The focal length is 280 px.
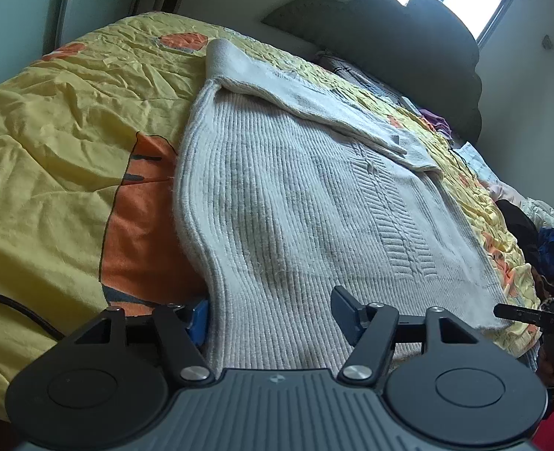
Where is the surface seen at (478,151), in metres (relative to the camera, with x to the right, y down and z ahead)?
(1.882, -0.694, 2.023)

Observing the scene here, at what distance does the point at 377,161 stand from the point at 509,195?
1.133m

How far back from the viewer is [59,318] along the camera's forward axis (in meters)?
0.102

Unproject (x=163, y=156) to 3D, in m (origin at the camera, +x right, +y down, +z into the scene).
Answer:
(-0.090, -0.055, 0.205)

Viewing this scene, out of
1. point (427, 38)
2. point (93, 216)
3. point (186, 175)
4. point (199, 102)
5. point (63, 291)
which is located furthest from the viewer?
point (427, 38)

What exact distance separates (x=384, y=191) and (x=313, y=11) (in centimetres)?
148.0

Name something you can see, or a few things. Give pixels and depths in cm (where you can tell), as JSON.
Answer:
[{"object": "pale grey-white ribbed knit sweater", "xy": [279, 201], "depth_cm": 22.1}, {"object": "black cable", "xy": [20, 308]}, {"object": "yellow quilt", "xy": [57, 145], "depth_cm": 15.6}, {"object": "dark headboard", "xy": [409, 49], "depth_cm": 140.3}]

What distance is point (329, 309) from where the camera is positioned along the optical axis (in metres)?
0.172

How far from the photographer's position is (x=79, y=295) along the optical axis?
11.1 centimetres

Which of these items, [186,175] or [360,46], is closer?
[186,175]

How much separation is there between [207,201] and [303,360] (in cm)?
11.6

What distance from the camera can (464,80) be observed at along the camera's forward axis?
1552mm

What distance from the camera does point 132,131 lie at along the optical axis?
0.668 ft

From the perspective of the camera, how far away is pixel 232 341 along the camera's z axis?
0.124 meters

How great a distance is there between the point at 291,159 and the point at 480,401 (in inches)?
10.23

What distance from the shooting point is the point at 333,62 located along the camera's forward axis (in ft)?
4.088

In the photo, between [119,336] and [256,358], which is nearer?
[119,336]

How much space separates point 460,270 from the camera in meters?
0.296
